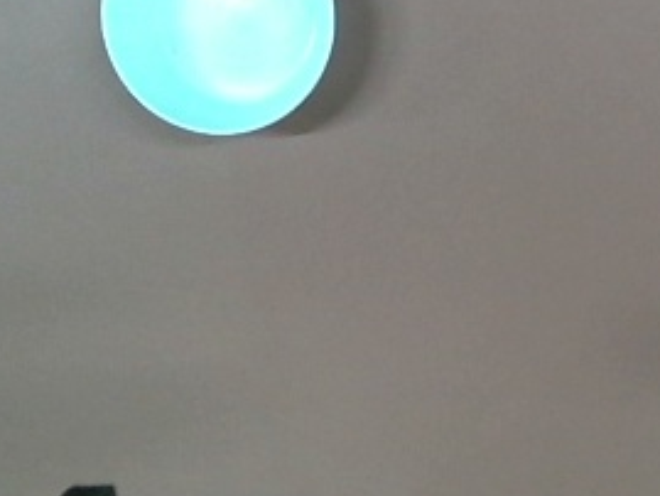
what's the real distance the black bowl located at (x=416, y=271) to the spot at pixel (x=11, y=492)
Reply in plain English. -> This image doesn't seem to have a black bowl in it.
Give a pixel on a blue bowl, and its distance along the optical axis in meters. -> (x=214, y=15), 0.52 m
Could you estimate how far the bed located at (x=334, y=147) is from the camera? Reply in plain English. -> I'd need a view that shows the bed, and this one doesn't.
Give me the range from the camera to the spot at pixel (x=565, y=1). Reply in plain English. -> That's 0.50 m.
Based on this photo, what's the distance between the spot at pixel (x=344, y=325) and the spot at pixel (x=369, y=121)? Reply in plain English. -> They're about 0.12 m apart.
